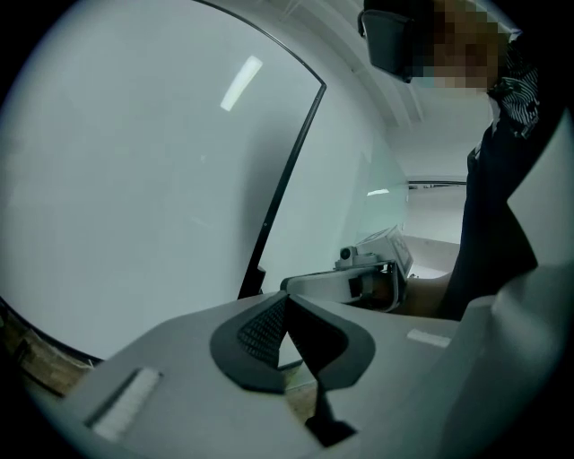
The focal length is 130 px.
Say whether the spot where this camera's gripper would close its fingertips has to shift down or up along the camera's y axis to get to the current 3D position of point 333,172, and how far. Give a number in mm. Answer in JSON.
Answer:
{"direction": "up", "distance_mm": 374}

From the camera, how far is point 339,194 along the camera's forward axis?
2.424ft

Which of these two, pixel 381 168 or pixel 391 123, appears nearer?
pixel 381 168

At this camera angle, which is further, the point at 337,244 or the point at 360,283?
the point at 337,244

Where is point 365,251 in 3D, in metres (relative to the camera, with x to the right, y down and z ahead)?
(0.108, 0.031, 0.172)

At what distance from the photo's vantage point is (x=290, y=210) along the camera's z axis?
23.18 inches

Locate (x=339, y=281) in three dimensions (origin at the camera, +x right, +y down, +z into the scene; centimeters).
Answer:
(5.3, 5.3, 12.9)

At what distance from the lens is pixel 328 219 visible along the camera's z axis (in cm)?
71.1

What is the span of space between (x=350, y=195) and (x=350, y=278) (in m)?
0.78

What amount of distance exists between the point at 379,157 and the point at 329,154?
0.67 metres

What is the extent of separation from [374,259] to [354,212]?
76.6 centimetres

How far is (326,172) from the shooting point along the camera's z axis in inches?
26.91

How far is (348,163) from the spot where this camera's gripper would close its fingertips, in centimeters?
90.0

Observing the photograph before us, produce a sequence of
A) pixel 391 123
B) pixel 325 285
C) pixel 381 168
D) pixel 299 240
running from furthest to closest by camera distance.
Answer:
pixel 391 123, pixel 381 168, pixel 299 240, pixel 325 285

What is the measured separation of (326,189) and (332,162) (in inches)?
6.78

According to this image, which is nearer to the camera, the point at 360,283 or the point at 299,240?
the point at 360,283

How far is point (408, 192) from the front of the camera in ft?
4.09

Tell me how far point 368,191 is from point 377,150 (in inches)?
18.30

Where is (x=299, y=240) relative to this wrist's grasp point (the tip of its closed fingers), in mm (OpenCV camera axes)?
(46, 0, 518)

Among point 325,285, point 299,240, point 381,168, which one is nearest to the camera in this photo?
point 325,285

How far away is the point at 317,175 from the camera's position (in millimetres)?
654

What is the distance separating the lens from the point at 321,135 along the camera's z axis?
2.142ft

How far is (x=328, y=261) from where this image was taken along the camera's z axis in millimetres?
744

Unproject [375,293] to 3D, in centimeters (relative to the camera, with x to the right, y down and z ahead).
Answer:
(10.5, 7.7, 13.7)

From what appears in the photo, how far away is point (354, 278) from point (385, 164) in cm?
137.4

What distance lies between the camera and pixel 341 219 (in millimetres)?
763
